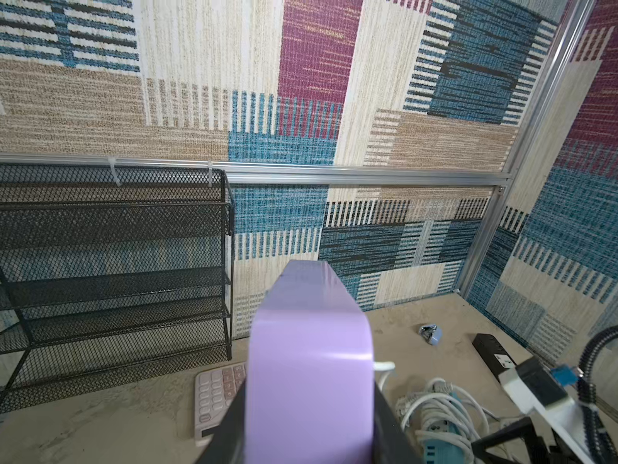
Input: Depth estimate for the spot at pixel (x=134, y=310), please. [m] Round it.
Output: It's about 0.46 m away.
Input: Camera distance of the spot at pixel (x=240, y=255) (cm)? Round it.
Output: 52 cm or so.
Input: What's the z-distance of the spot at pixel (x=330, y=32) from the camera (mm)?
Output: Looks like 403 mm.
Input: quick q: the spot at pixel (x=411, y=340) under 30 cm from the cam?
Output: No
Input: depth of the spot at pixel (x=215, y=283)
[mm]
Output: Roughly 497 mm.
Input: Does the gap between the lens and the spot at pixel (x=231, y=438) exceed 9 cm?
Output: No
